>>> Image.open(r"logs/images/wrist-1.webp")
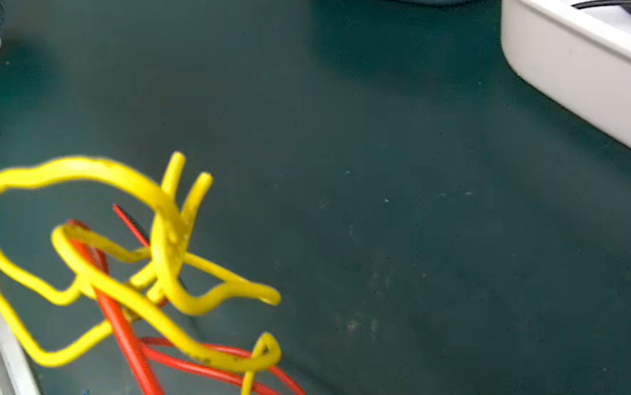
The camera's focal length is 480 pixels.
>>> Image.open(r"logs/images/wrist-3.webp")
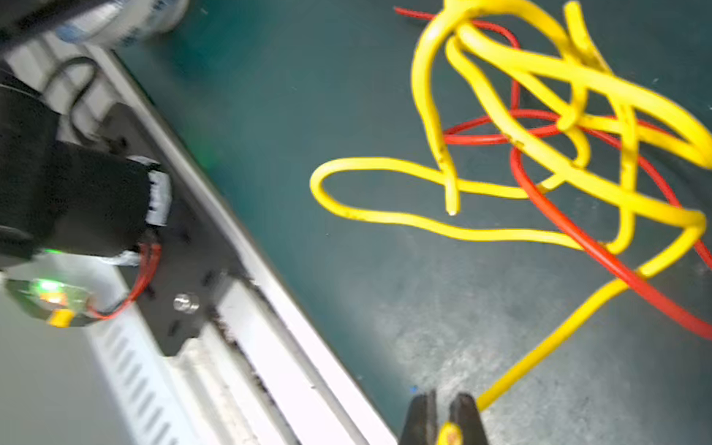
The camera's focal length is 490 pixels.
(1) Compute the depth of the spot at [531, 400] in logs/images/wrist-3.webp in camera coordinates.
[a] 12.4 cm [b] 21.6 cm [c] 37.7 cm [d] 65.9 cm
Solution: [b] 21.6 cm
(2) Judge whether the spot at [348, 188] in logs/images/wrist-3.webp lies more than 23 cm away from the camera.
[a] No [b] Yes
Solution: [b] Yes
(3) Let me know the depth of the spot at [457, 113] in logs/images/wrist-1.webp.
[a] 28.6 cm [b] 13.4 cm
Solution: [a] 28.6 cm
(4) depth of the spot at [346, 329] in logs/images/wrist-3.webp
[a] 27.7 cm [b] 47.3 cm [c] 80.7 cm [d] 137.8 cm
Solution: [a] 27.7 cm
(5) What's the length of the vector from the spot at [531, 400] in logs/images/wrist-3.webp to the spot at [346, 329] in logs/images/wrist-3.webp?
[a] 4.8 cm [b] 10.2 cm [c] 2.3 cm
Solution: [b] 10.2 cm
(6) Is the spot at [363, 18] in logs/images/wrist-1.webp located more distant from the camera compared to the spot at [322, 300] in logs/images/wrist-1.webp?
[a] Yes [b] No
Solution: [a] Yes
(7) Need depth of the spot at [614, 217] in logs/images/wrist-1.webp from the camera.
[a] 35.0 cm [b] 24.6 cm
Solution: [b] 24.6 cm
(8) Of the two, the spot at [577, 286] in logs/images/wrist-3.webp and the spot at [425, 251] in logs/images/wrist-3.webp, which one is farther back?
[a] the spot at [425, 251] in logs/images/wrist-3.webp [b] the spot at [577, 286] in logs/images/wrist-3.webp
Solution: [a] the spot at [425, 251] in logs/images/wrist-3.webp
